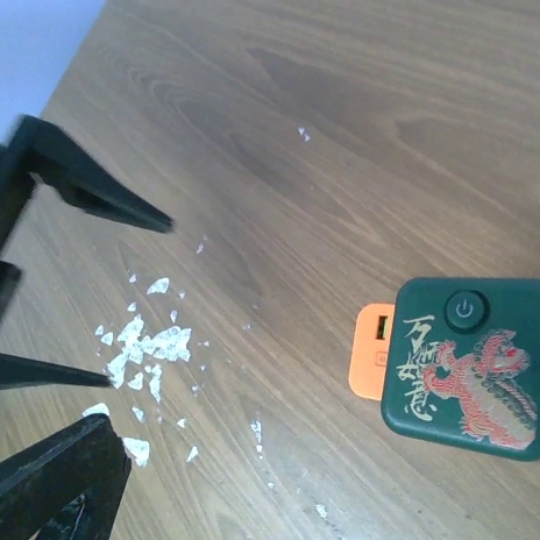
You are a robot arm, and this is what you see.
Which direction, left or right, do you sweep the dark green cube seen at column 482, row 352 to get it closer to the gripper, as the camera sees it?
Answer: left
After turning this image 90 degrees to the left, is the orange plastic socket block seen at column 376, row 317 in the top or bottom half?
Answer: top
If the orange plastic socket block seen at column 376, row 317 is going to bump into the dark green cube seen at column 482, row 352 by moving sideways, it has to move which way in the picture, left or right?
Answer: right
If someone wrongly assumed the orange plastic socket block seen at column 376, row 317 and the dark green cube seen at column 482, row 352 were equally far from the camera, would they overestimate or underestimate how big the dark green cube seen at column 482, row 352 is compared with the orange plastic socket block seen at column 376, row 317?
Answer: overestimate
